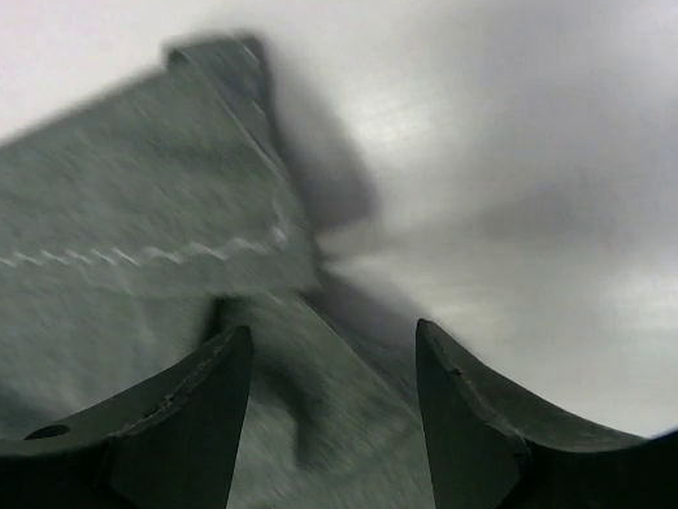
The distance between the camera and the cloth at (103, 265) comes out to 25 cm.
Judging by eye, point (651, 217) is 15 cm from the camera.
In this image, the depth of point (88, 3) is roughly 22 cm.
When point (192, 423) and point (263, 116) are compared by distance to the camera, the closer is point (192, 423).
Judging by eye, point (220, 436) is 11 cm from the camera.
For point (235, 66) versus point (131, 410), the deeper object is point (235, 66).
